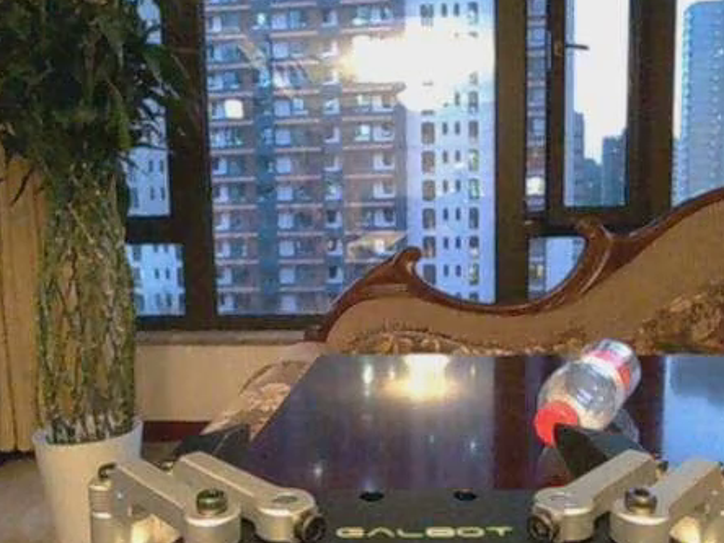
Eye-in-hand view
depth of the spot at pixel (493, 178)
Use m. About 2.50 m from the camera.
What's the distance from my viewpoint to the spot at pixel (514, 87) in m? It's 2.45 m away.
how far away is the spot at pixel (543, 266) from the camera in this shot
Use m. Maybe 2.51 m.
